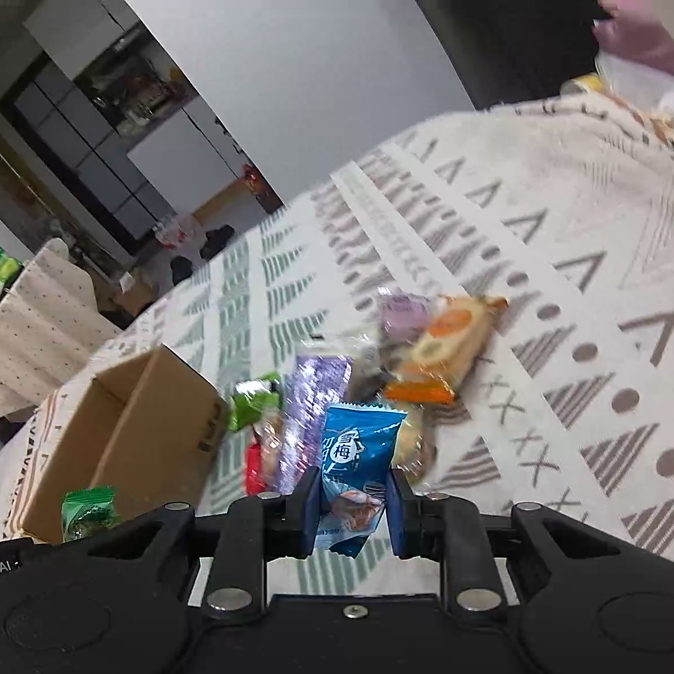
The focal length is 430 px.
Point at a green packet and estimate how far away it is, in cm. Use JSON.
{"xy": [88, 512], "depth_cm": 16.7}
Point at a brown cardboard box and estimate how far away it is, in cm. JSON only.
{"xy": [145, 430], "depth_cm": 30.6}
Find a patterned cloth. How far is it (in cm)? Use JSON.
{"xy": [44, 330], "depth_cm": 85.7}
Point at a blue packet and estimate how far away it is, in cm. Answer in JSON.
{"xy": [360, 435], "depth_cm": 14.0}
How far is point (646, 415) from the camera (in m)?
0.19
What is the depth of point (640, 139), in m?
0.27
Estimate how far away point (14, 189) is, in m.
2.27
